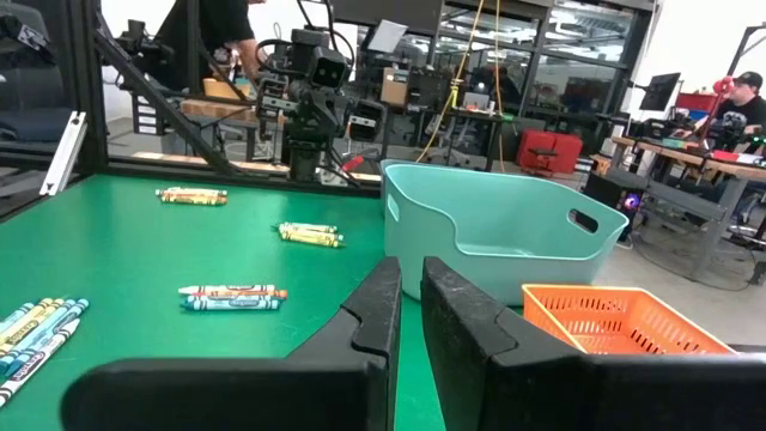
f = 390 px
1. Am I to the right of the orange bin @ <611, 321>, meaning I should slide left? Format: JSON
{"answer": false}
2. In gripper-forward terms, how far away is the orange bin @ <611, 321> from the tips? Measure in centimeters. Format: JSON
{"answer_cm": 25.6}
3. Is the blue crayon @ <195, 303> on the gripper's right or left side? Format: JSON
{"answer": "left"}
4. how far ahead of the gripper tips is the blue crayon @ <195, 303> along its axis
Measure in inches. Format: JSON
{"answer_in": 8.6}
